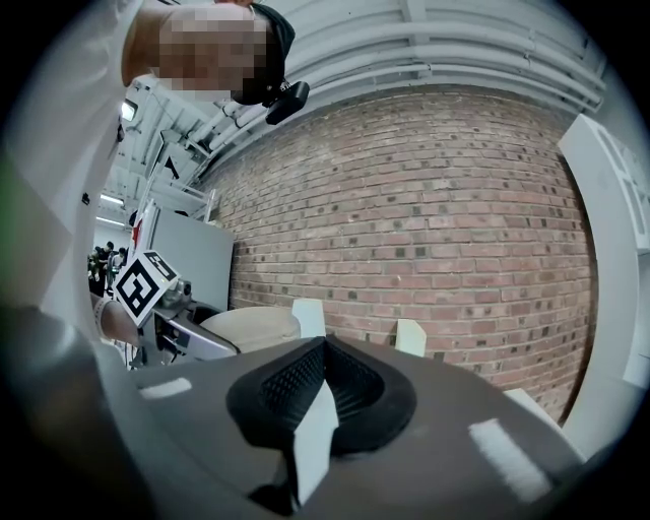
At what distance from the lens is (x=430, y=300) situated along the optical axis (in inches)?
19.84

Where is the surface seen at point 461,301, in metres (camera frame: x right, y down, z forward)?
(0.505, 0.158, 0.451)

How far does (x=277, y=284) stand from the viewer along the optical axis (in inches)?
31.91

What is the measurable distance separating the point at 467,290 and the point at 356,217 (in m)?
0.545

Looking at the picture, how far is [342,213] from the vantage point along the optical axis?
70.8 centimetres

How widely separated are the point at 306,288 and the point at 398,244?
463 mm

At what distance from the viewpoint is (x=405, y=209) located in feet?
1.930

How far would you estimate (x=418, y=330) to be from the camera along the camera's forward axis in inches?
14.92

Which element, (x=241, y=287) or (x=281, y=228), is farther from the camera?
(x=241, y=287)

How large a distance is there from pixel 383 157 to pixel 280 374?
876mm

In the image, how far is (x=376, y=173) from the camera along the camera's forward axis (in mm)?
666

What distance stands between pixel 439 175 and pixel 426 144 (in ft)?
0.646

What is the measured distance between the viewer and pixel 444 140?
1.756 feet

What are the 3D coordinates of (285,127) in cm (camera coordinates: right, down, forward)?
(-34.3, -112.9, 106.0)

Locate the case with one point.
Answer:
(249, 328)

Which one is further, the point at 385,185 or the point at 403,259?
the point at 385,185

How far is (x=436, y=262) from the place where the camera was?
514 millimetres

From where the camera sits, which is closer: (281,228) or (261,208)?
(281,228)
